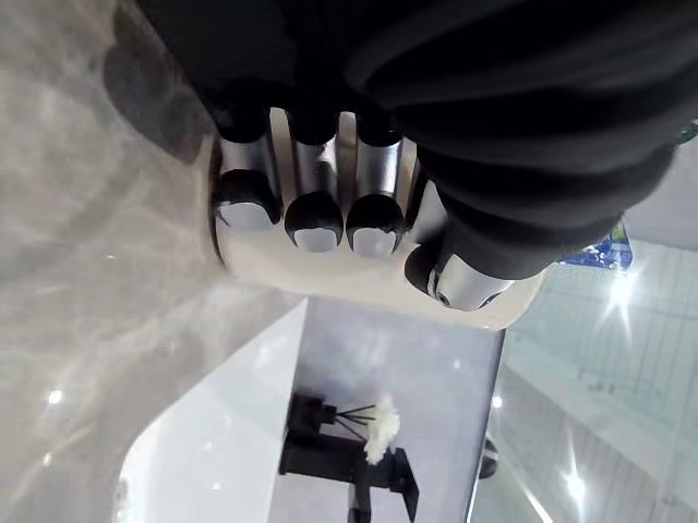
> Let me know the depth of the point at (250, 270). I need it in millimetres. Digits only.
124
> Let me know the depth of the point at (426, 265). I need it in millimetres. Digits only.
105
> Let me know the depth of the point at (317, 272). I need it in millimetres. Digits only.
122
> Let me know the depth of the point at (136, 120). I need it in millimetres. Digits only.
70
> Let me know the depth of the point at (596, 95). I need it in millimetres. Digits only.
40
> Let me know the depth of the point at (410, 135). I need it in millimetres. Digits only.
59
